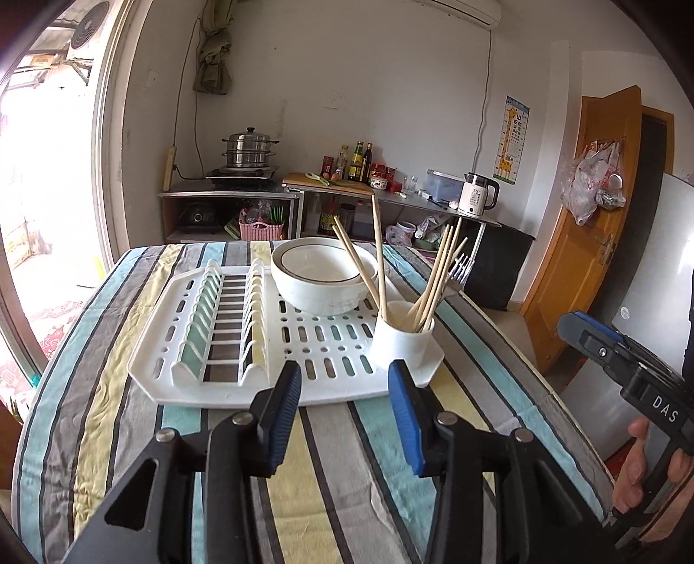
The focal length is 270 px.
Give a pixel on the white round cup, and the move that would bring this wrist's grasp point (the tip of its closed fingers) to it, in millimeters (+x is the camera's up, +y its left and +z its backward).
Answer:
[401,343], offset (-14, -65, -154)

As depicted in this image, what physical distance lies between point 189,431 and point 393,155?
1.710m

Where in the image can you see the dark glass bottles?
(360,163)

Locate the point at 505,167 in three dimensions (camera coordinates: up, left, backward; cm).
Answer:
(97.5, -120.7, -154.0)

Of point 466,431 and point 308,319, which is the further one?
point 308,319

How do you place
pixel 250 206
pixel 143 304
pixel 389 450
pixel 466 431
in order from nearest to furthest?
pixel 466 431
pixel 389 450
pixel 143 304
pixel 250 206

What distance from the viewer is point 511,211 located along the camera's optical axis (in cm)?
173.8

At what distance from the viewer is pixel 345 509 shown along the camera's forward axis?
0.172 metres

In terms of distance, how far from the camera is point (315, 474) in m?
0.198

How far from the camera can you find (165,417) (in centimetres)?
20.8

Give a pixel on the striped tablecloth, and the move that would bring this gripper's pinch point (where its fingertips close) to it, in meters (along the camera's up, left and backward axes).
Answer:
(143, 417), offset (-0.088, 0.205, -0.068)

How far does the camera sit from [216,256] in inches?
19.82

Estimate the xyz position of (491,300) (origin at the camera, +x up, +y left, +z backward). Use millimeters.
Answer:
(-17, -1195, -1911)

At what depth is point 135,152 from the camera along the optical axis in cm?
73.9

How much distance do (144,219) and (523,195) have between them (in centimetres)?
252.1

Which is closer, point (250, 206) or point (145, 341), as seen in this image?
point (145, 341)

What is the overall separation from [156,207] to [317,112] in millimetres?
1061

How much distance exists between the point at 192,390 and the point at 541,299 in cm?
222.9

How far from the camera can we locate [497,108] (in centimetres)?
128.8

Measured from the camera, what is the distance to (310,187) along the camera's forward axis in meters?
1.141
